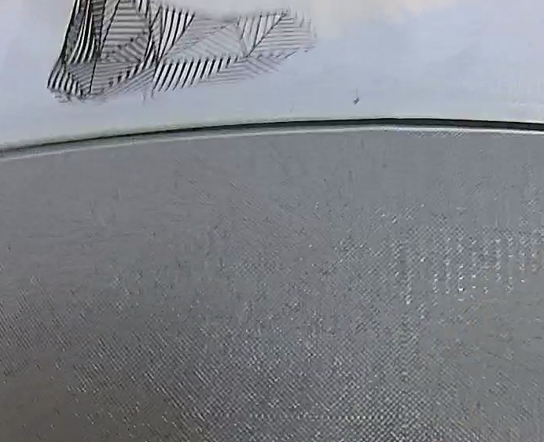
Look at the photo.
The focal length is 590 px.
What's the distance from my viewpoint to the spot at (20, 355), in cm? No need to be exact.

18 centimetres.

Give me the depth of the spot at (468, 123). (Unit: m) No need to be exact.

0.21 metres.

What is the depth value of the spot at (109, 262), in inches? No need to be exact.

8 inches.

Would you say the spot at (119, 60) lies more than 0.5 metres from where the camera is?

No.

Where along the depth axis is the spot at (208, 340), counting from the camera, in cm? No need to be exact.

17 centimetres.

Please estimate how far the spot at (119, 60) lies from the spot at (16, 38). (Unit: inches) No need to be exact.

3 inches.

